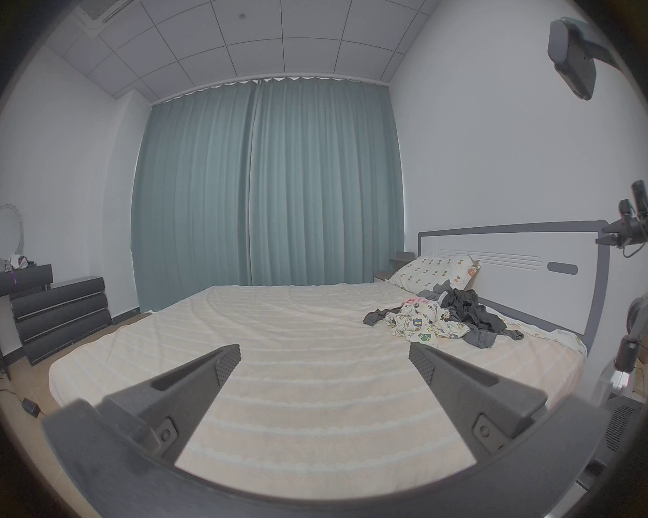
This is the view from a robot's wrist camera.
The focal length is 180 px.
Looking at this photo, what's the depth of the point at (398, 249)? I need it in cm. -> Estimated at 195 centimeters.
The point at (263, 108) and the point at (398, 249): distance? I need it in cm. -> My estimate is 229 centimeters.
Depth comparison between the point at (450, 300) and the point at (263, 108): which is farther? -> It's the point at (263, 108).
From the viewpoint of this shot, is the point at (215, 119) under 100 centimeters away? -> No
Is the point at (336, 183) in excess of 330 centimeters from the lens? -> No
